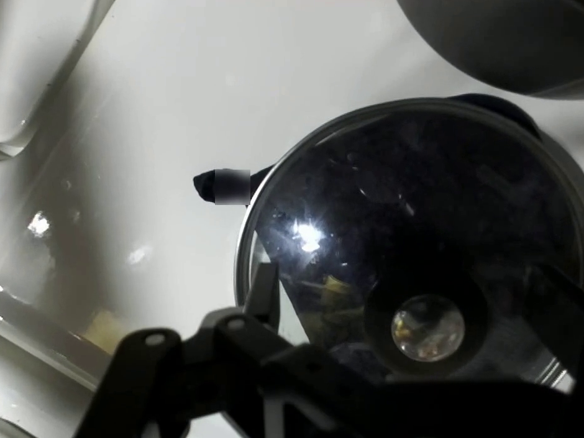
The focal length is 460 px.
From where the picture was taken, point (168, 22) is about 9.8 inches away.
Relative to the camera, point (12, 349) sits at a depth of 10.6 inches.
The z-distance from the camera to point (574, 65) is 6.4 inches.
